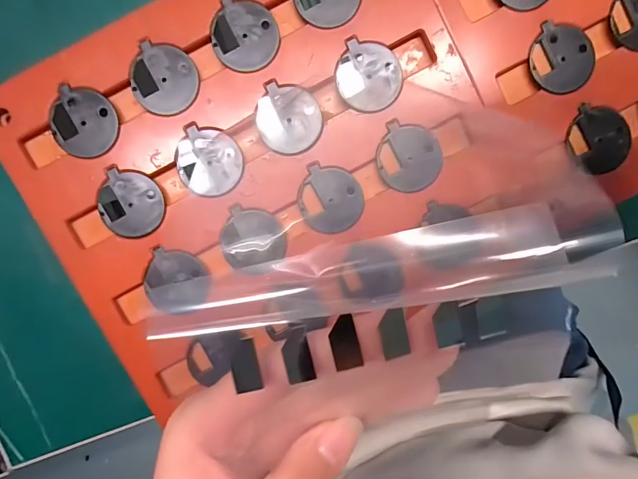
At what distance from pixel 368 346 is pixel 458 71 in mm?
136

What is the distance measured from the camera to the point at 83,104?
171 millimetres

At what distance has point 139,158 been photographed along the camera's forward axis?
0.174m

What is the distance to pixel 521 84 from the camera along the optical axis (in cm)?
17.6

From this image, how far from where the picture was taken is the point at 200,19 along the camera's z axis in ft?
0.561

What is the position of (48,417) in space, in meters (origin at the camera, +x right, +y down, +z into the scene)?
(-0.136, 0.089, 0.191)

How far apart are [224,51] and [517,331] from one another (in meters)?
0.283

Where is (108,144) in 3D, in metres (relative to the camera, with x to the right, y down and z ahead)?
(-0.094, -0.042, 0.172)

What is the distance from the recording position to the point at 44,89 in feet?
0.559

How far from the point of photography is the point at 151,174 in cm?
17.4

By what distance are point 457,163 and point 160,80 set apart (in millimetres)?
139

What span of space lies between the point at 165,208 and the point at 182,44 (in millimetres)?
73

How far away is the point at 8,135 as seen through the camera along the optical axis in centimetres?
17.1

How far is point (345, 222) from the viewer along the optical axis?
0.178m

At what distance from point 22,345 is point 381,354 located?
0.597 ft

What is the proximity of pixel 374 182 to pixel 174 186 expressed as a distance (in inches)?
3.62

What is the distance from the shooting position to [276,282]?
0.595 feet

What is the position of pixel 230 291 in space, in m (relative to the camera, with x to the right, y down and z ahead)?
(-0.041, 0.024, 0.180)
